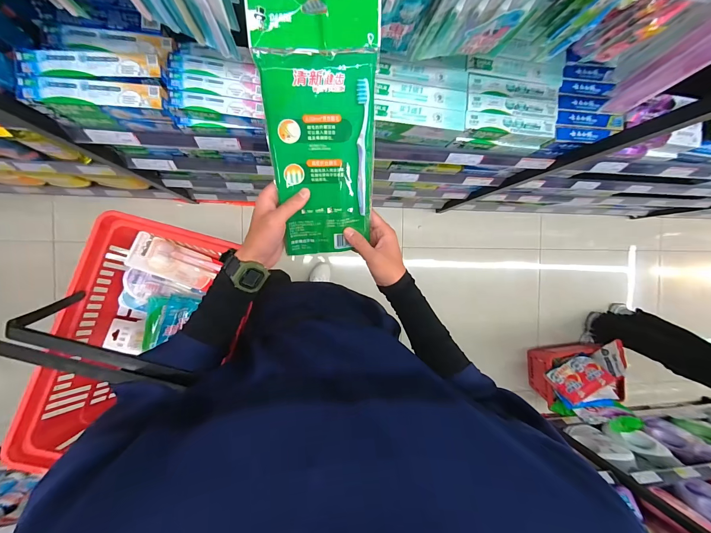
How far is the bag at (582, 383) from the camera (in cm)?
137.0
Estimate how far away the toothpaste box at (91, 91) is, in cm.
55.2
